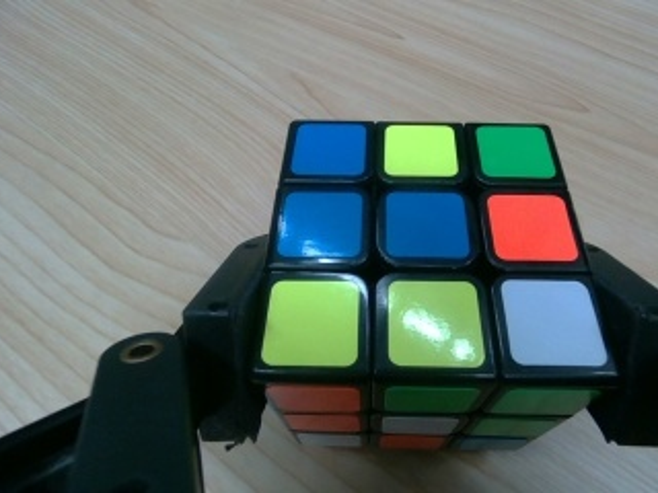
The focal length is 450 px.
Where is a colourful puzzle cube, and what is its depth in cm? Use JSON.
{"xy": [432, 346], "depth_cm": 6.8}
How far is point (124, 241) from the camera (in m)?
0.156
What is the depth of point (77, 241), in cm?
15.5
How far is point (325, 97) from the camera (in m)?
0.202
